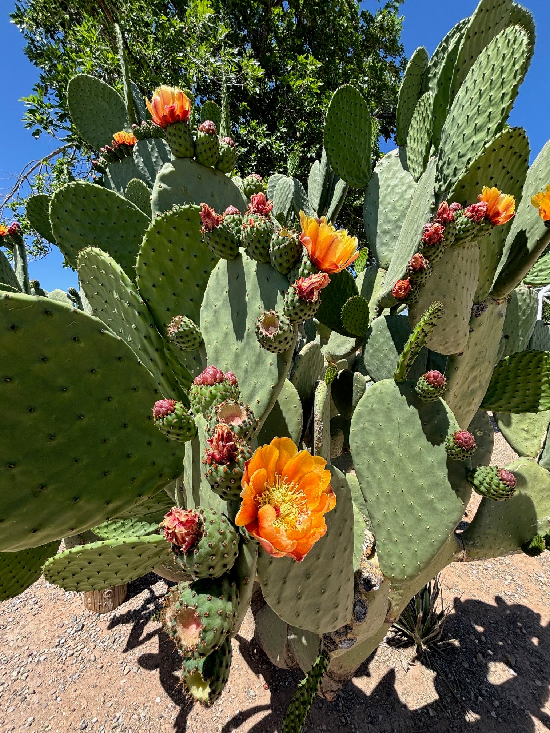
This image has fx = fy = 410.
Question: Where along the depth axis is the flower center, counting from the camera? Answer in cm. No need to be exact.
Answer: 30 cm, roughly.

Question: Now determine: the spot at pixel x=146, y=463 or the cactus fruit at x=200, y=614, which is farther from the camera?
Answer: The spot at pixel x=146, y=463 lies farther out.

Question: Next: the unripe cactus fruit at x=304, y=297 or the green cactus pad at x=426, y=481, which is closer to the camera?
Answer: The unripe cactus fruit, I think.

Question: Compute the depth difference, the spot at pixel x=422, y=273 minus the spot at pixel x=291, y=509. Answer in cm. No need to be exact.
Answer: About 23 cm further away.

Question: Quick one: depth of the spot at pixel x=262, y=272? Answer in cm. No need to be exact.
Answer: It's about 41 cm away.

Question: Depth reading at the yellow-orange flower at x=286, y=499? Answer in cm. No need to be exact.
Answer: About 31 cm from the camera.

